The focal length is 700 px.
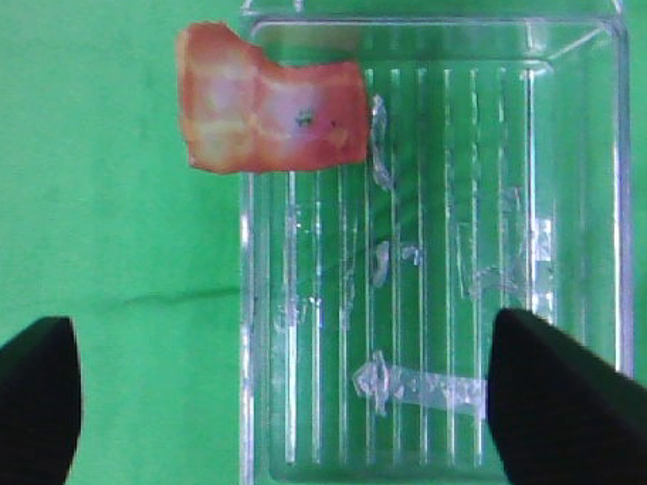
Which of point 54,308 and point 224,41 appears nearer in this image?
point 224,41

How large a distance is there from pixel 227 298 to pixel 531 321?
0.628ft

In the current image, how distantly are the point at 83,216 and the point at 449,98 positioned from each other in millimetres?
160

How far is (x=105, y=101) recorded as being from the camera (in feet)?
0.93

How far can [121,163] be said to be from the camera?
0.28m

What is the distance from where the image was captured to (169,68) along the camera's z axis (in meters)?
0.28

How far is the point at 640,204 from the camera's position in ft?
0.98

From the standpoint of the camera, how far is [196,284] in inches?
11.47

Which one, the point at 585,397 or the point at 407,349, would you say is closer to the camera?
the point at 585,397

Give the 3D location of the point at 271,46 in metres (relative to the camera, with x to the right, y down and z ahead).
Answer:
(-0.020, -0.077, 0.270)

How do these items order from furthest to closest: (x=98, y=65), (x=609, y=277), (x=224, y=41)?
1. (x=98, y=65)
2. (x=609, y=277)
3. (x=224, y=41)

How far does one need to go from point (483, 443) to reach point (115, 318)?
0.525 ft

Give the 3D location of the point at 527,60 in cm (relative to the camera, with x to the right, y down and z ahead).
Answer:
(8.4, -7.5, 28.9)

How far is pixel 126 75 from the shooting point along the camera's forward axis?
0.926 feet

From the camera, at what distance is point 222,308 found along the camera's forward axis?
0.29 meters

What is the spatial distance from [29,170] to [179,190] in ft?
0.21

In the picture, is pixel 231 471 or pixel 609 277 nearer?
pixel 609 277

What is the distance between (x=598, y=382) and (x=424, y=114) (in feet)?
0.68

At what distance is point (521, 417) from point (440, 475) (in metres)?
0.20

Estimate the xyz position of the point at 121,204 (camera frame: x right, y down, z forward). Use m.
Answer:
(-0.084, -0.015, 0.287)

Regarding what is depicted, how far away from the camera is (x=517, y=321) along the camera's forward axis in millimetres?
114

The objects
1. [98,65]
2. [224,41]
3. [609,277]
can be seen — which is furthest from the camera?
[98,65]

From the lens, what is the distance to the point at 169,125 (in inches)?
11.22
